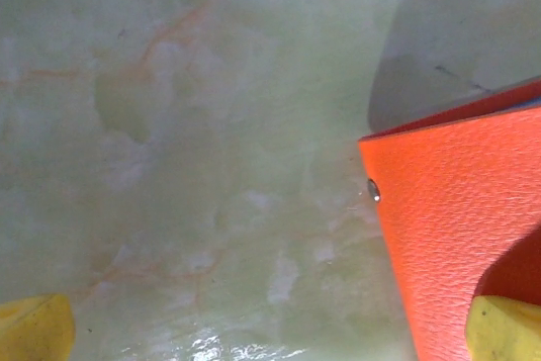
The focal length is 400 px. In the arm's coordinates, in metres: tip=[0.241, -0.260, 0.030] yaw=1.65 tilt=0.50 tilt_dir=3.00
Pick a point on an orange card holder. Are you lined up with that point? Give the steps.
Orange card holder: pixel (480, 181)
Spot straight below the gripper: (261, 270)
Offset right in the image ≈ 0.042 m
Offset up in the image ≈ 0.027 m
Image right, in the arm's axes = (cos(yaw), sin(yaw)) = (cos(1.65), sin(1.65)) = (-0.079, 0.997)
Image up, in the arm's axes = (-sin(yaw), cos(yaw)) = (-0.997, -0.079)
Move = offset right × image right + offset up × image up = 0.042 × (-0.079, 0.997) + 0.027 × (-0.997, -0.079) = (-0.030, 0.040) m
New position = tip + move = (0.241, -0.260) + (-0.030, 0.040) = (0.211, -0.220) m
Length of the move = √((-0.030)² + 0.040²) = 0.050 m
Lined up (within 0.02 m)? 0.050 ≥ 0.02, so no
